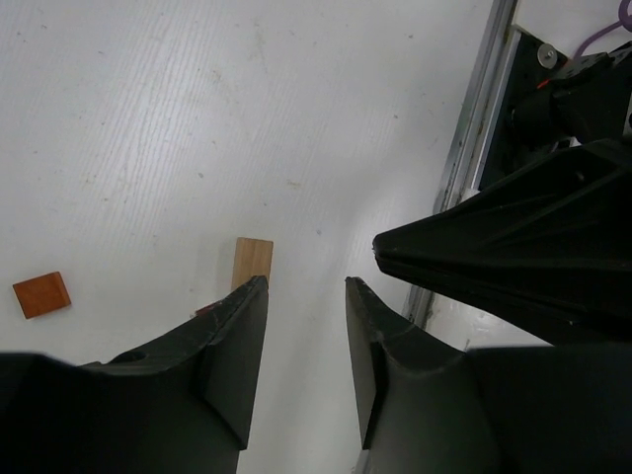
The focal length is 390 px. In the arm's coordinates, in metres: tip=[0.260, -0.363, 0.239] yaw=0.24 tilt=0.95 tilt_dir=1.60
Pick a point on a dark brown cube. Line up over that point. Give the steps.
Dark brown cube: at (42, 295)
Going straight down, the gripper lands at: (249, 267)
Error right in the picture ≈ -0.162 m
Error up in the picture ≈ -0.020 m
Picture right, in the arm's axes = (cos(yaw), sin(yaw)) = (cos(0.24), sin(0.24)) = (0.971, 0.238)
Picture up, in the arm's axes = (-sin(yaw), cos(yaw)) = (-0.238, 0.971)
Move = error right × picture right + error up × picture up = -0.162 × (0.971, 0.238) + (-0.020) × (-0.238, 0.971) = (-0.153, -0.058) m
Target = tip + move = (0.260, -0.363) + (-0.153, -0.058) = (0.107, -0.421) m
Distance to move = √((-0.153)² + (-0.058)²) = 0.164 m
Lined up to begin with (within 0.02 m)? 0.164 ≥ 0.02, so no
